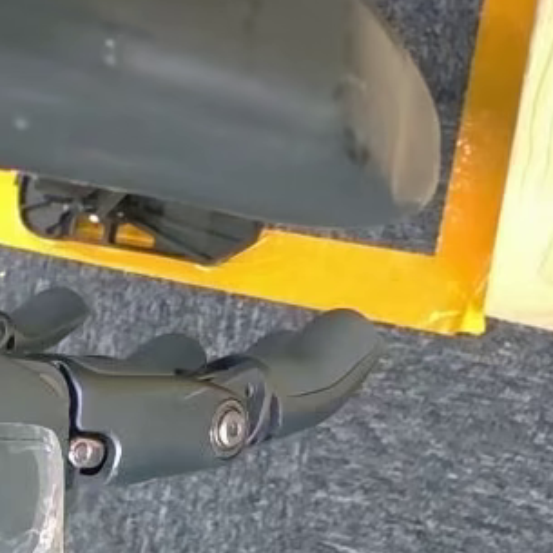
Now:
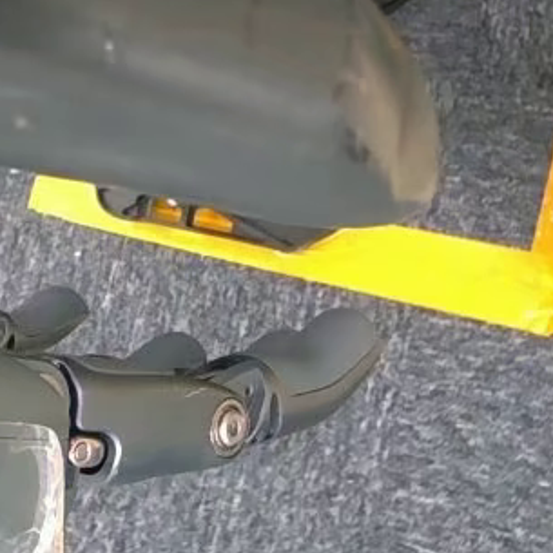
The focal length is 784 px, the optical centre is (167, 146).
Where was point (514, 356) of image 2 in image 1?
[422, 356]
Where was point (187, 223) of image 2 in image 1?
[110, 241]
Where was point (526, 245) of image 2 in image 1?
[430, 251]
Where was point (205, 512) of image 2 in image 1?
[132, 525]
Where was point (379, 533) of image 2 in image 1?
[301, 535]
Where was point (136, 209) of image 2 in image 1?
[60, 228]
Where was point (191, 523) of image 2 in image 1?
[119, 536]
